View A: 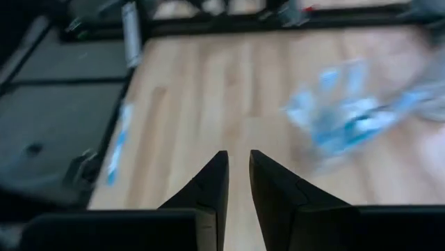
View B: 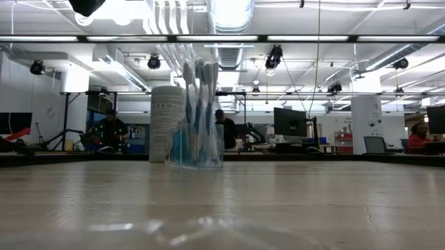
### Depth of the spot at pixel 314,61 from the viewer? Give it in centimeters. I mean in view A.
55.0

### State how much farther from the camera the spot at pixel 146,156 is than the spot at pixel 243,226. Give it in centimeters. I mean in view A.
8.4

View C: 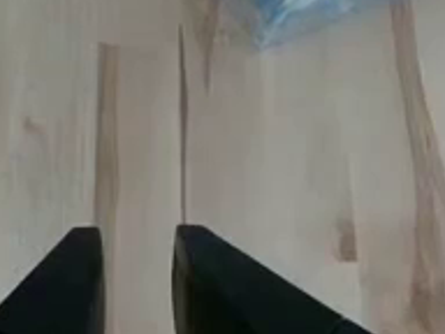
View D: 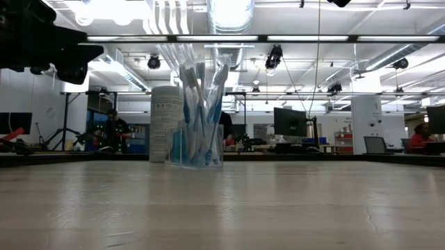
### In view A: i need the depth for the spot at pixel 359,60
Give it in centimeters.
53.8

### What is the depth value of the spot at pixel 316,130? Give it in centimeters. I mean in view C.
40.8

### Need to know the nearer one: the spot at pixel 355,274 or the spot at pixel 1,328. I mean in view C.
spot at pixel 1,328

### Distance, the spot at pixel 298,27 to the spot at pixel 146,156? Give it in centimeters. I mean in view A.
51.0

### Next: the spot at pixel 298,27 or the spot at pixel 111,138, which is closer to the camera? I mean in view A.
spot at pixel 111,138

